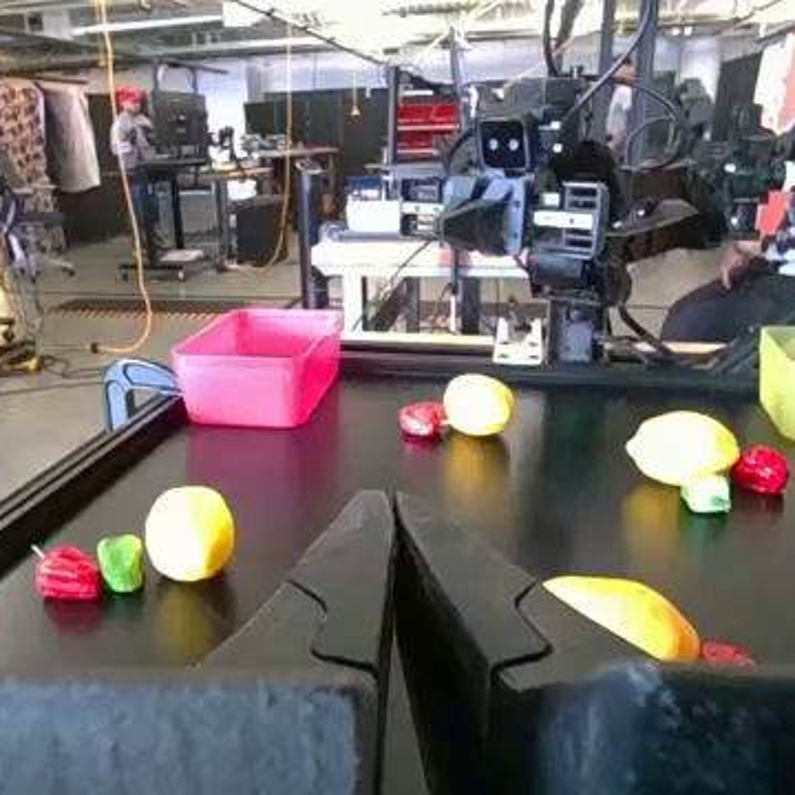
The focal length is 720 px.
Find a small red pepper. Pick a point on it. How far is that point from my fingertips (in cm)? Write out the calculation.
Where the fingertips would meet: at (398, 528), depth: about 11.0 cm
Small red pepper: at (69, 573), depth: about 40.2 cm
Ahead = object depth - fingertip depth = 40.2 - 11.0 = 29.2 cm
Right of the fingertips: about -15.8 cm
Down from the fingertips: about 7.7 cm
Total distance = sqrt(ahead^2 + right^2 + down^2) = sqrt(29.2^2 + (-15.8)^2 + 7.7^2) = 34.1 cm
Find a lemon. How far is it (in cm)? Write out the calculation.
Pixel: (475, 396)
Edge pixels: (444, 406), (513, 406)
Span in the image = 513 - 444 = 69 px
Real span: about 5.7 cm
Distance = focal length * real span / span in the image = 720 * 5.7 / 69 = 59.5 cm
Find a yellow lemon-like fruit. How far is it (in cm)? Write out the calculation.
Pixel: (191, 520)
Edge pixels: (189, 486), (189, 581)
Span in the image = 581 - 486 = 95 px
Real span: about 5.5 cm
Distance = focal length * real span / span in the image = 720 * 5.5 / 95 = 41.7 cm
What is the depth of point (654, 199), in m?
0.766
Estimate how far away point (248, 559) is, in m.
0.444
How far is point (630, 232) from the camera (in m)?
0.728
